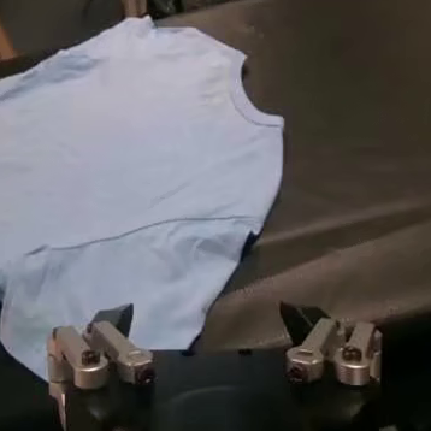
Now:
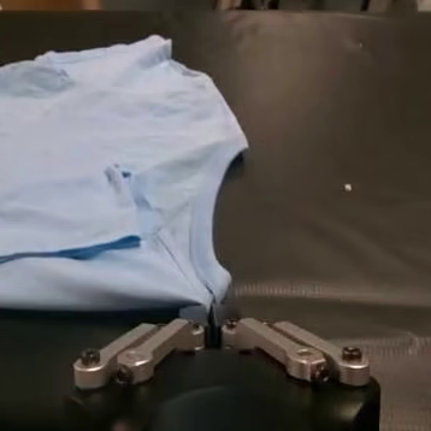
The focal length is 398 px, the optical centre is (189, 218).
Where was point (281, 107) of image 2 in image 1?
hidden
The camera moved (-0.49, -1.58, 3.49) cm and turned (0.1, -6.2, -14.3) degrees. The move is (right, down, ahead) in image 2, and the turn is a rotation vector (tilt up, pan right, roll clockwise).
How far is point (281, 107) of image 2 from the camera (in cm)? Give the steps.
In image 1: hidden, so can't triangulate
Depth ≈ 40.3 cm
